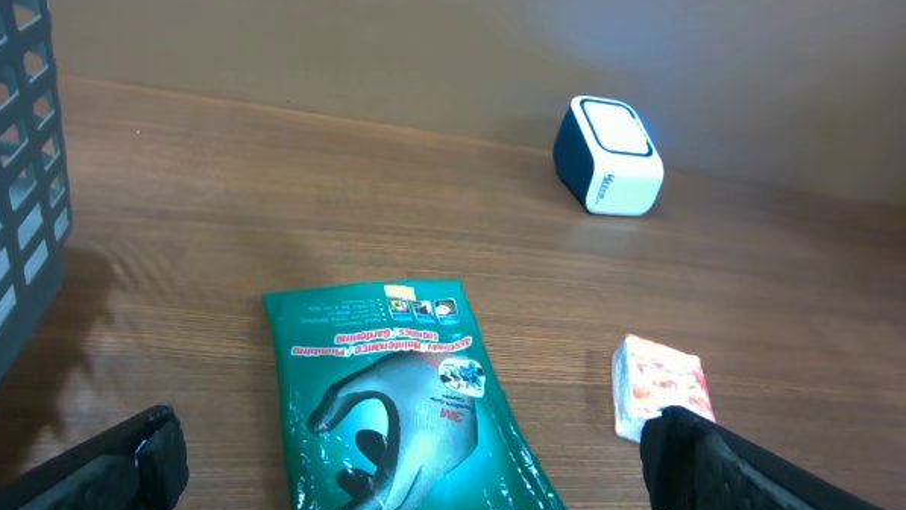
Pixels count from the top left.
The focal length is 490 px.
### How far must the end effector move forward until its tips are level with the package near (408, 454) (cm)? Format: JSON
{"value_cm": 10.7}

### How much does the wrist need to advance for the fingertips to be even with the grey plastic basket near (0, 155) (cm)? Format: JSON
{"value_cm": 15.2}

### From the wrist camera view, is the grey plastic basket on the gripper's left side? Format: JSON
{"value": true}

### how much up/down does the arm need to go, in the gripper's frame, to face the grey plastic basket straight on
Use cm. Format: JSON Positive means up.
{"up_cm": 1.6}

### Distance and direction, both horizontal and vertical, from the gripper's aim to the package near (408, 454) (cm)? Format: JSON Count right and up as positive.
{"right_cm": -0.6, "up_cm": -12.5}

